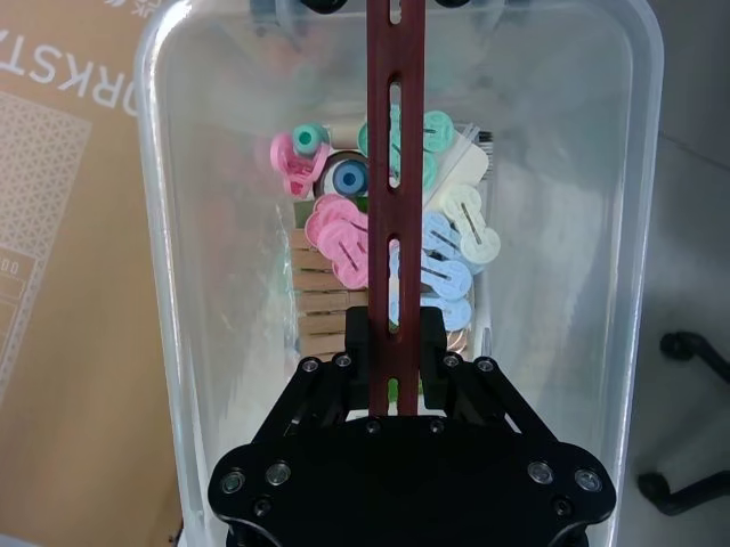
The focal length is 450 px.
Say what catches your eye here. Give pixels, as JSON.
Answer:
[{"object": "basket", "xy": [207, 228]}, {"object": "slotted bar", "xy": [394, 149]}]

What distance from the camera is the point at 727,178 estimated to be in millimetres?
991

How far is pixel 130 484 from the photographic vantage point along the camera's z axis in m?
0.49

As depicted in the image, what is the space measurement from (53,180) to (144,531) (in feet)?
1.30

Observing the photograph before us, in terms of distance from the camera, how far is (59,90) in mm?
462

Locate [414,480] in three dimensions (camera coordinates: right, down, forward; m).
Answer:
(0.012, 0.049, 0.106)

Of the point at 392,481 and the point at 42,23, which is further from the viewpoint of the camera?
the point at 42,23

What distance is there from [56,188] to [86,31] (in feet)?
0.54

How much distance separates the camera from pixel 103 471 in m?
0.49

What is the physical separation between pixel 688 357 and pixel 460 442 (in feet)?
3.76

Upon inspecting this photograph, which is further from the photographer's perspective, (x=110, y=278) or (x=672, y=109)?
(x=672, y=109)

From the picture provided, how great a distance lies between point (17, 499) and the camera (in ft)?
1.60

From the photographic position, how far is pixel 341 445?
116 millimetres

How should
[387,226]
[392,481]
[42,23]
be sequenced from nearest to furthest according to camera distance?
[392,481]
[387,226]
[42,23]

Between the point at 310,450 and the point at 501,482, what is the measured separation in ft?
0.15

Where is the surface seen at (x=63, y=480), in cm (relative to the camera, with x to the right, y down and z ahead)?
(-33.0, 22.7, 48.8)

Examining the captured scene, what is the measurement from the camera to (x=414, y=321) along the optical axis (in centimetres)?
16.5

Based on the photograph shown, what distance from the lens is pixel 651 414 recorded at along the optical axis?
1.03 metres
